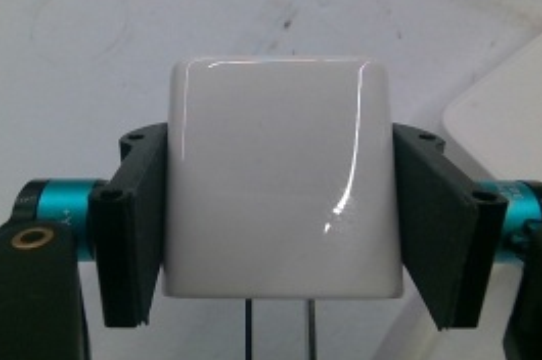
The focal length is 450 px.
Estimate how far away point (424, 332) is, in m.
0.146
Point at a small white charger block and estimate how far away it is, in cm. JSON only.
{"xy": [281, 232], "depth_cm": 7.7}
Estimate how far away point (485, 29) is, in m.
0.186
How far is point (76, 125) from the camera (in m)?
0.194
